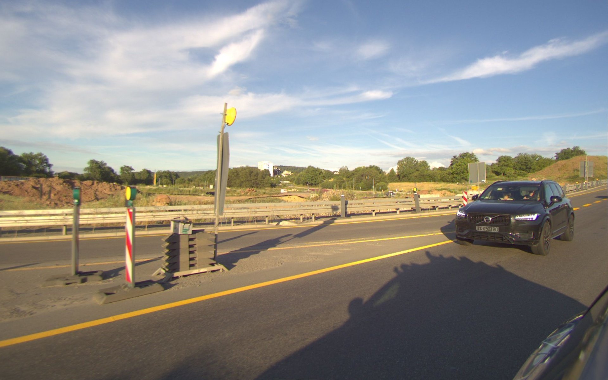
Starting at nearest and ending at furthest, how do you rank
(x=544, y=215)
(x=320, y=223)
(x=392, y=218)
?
1. (x=544, y=215)
2. (x=320, y=223)
3. (x=392, y=218)

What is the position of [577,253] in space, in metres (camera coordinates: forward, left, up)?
(7.21, -6.36, -1.49)

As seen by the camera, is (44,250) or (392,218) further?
(392,218)

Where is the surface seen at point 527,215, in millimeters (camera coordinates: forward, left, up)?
(7117, -5154, -624)

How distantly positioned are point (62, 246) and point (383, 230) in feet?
32.8

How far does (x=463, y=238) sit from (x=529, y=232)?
163cm

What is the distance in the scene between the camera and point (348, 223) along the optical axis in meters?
13.8

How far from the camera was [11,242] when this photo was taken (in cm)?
978

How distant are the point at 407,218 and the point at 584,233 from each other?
6.56 metres

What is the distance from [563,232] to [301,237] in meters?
7.11

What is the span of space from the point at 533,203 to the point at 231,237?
806cm

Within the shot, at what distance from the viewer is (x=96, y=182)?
64777 millimetres

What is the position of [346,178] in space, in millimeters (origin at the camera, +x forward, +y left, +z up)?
(22444, -3300, 514)

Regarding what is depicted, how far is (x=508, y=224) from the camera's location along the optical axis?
283 inches

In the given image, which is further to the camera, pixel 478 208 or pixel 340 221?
pixel 340 221

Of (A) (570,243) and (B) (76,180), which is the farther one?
(B) (76,180)

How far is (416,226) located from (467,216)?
14.8 feet

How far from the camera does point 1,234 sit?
1082 cm

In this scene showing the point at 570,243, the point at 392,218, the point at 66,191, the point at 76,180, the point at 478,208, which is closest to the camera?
the point at 478,208

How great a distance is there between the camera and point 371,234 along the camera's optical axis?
405 inches

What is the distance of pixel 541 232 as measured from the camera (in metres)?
6.97

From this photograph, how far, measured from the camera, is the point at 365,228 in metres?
12.0

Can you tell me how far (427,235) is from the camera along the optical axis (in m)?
9.98
